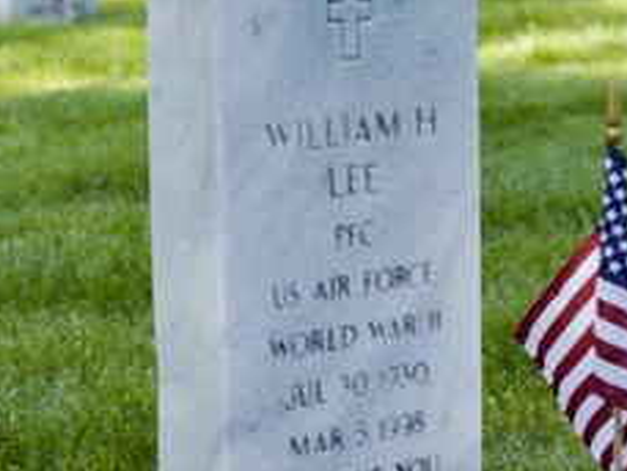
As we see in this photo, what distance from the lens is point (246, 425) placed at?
184 inches

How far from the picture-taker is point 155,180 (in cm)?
465

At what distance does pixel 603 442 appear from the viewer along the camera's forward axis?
4.45 meters

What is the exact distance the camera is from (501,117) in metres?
10.7

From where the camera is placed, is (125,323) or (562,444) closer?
(562,444)

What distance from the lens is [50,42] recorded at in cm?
1407

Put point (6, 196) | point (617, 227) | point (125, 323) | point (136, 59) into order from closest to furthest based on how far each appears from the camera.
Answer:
point (617, 227) → point (125, 323) → point (6, 196) → point (136, 59)

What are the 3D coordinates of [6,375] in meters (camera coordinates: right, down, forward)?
(-0.84, 0.39, 6.03)

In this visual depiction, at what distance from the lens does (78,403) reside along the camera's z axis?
566 centimetres

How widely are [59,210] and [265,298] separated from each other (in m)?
4.08

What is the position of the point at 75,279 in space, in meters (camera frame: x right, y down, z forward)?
(-0.79, 0.15, 7.32)

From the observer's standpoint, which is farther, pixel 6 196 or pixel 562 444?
pixel 6 196

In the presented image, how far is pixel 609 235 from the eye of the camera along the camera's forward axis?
4.36 meters

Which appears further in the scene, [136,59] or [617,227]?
[136,59]

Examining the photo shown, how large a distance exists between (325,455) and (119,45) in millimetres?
9241

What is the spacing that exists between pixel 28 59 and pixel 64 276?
6.20 meters

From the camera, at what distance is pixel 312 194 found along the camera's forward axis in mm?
4726

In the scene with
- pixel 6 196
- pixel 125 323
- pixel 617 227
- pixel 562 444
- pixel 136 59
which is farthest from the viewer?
pixel 136 59

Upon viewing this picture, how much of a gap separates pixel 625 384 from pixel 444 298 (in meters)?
0.74

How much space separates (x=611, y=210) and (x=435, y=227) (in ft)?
2.29

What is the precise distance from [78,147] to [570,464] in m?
5.04

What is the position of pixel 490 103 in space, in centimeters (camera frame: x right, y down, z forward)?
(87, -65, 1099)

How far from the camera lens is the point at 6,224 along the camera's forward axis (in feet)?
27.4
